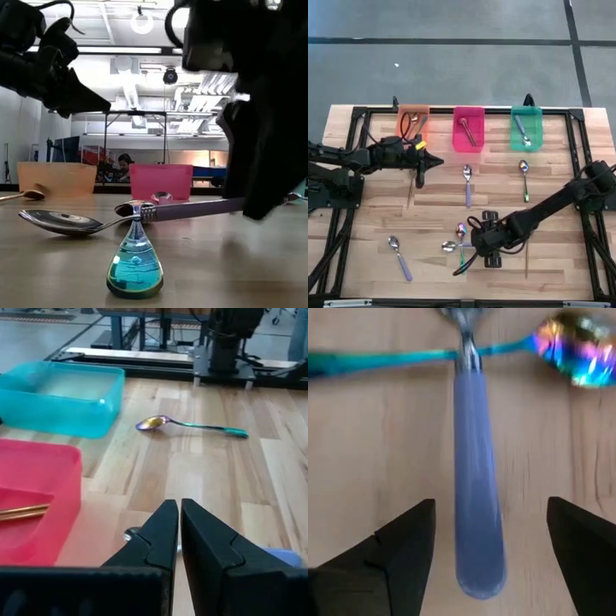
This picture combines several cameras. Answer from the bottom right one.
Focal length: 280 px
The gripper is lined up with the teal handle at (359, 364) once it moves 59 mm to the left and 53 mm up.
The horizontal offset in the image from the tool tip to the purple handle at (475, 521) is 7 mm to the left.
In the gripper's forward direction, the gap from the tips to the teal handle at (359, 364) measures 37 mm.
